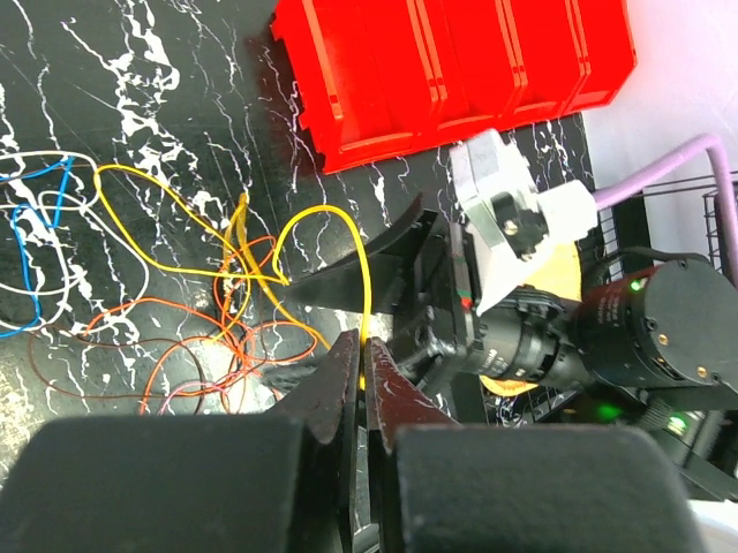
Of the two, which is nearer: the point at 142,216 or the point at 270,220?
the point at 142,216

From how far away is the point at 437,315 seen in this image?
0.679ft

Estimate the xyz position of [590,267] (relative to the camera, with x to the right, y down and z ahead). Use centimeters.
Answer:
(33.2, -1.9, 67.5)

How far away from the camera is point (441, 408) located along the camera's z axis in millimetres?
82

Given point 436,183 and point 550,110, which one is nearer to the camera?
point 436,183

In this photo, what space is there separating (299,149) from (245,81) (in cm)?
8.0

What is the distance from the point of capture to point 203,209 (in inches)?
16.20

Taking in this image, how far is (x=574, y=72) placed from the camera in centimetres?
55.7

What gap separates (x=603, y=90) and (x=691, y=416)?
55.7cm

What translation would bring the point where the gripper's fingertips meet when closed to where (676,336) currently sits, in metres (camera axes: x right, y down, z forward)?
(0.133, 0.005, 0.041)

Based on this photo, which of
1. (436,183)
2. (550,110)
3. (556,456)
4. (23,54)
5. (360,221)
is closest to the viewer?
(556,456)

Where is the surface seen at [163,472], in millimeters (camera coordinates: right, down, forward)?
(-14, 13, 31)

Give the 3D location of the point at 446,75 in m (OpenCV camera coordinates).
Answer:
(0.093, -0.250, 0.543)

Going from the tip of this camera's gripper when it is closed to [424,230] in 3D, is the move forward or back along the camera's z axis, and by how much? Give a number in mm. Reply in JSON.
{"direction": "forward", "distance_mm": 113}

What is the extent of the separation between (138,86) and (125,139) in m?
0.05

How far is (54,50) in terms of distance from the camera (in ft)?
1.16

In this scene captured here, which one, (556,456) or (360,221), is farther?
(360,221)

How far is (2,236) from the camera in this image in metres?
0.34

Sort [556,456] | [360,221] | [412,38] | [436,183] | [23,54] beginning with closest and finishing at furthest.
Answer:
1. [556,456]
2. [23,54]
3. [412,38]
4. [360,221]
5. [436,183]

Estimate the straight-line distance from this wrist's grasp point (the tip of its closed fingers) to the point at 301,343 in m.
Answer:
0.32

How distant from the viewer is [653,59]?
0.63m

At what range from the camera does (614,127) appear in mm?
701

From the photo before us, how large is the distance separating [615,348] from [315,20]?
1.130ft

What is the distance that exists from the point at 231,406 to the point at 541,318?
303 millimetres

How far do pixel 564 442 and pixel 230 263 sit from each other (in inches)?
16.45

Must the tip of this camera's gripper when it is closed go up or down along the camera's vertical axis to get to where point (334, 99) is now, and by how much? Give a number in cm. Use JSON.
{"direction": "up", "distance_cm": 17.7}

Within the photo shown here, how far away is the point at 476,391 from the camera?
52.2 cm
